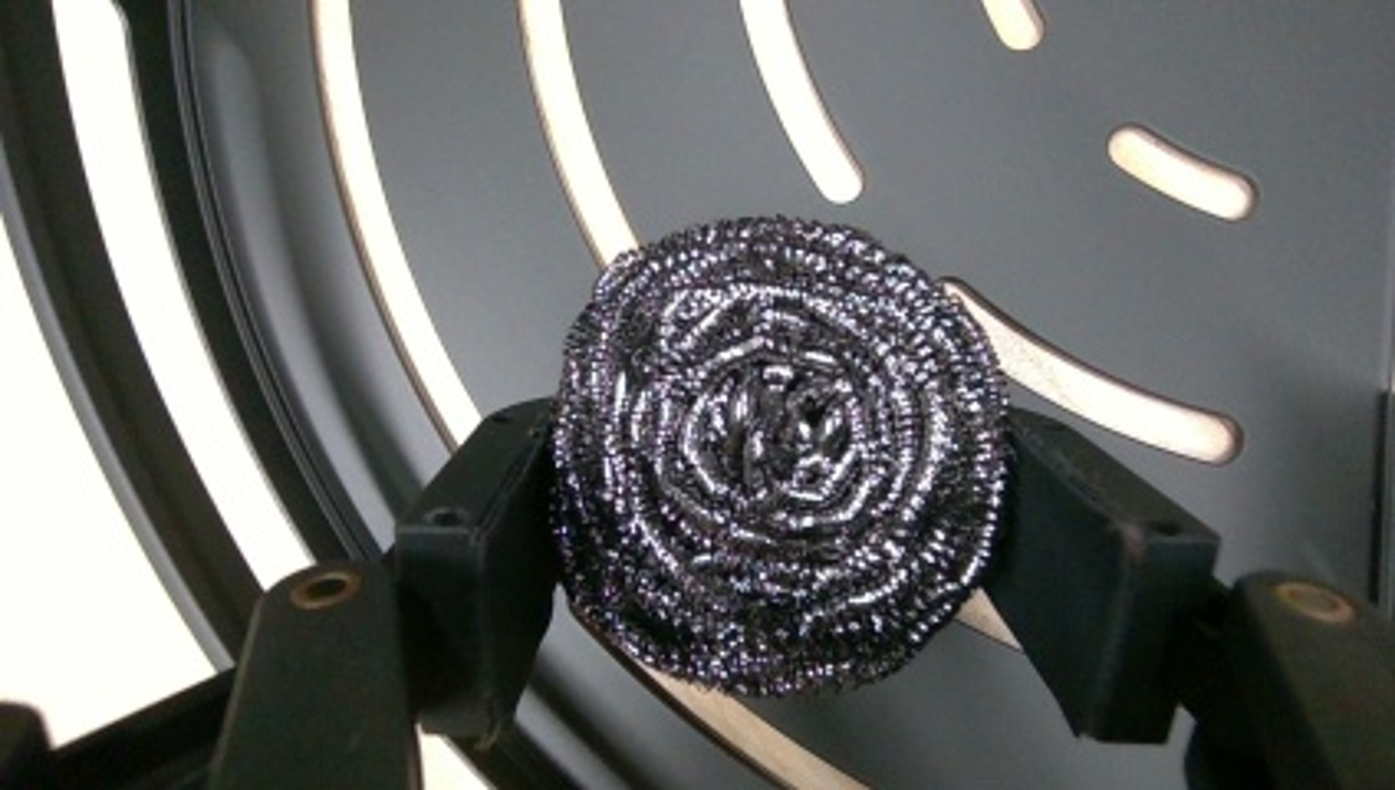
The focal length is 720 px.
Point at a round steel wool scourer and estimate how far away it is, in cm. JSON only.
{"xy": [781, 432], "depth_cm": 6.7}
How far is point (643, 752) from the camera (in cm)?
12.5
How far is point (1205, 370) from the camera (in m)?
0.12
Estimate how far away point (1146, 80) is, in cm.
11.9
